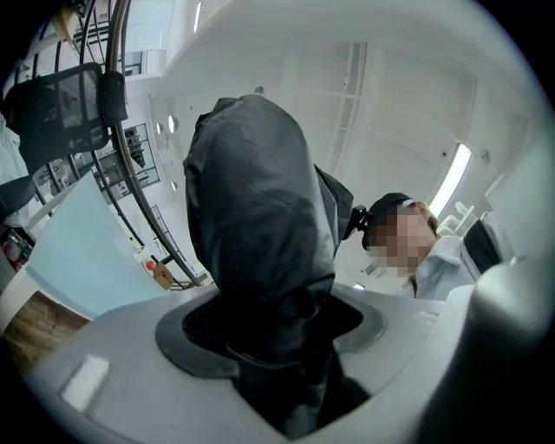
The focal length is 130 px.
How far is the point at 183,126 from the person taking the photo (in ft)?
12.66

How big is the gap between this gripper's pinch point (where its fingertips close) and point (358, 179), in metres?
2.31

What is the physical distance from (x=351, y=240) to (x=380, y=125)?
2.07m

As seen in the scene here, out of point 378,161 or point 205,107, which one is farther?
point 205,107

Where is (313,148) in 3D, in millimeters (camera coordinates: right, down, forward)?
(689, -1265, 2131)

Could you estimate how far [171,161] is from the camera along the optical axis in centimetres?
499.8

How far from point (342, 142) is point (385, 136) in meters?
0.65

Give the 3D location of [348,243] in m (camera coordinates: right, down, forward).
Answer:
(1.511, 0.495, 2.482)

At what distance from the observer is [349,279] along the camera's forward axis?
111.04 inches

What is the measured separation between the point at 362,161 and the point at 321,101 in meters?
1.22

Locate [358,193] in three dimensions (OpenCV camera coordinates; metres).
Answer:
(1.403, -0.429, 1.965)

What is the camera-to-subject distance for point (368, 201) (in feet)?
6.29

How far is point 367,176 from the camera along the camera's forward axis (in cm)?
175.0

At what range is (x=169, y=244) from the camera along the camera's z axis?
112.7 cm

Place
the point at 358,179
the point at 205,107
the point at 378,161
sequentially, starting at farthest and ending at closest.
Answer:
the point at 205,107 > the point at 358,179 > the point at 378,161

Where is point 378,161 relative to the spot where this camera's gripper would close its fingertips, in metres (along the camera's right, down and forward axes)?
(1.516, -0.903, 1.435)

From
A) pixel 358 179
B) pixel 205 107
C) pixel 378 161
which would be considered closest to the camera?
pixel 378 161

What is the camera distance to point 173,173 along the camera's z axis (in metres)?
5.53

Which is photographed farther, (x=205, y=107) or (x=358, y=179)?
(x=205, y=107)

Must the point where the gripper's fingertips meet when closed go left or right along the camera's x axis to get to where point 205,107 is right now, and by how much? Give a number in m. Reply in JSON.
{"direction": "left", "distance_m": 2.063}

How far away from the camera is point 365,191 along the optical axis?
6.146 feet

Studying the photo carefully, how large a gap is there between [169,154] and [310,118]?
20.727 ft

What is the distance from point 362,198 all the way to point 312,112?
172.4 centimetres

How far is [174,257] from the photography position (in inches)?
48.27

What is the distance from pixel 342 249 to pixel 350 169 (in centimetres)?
167.2
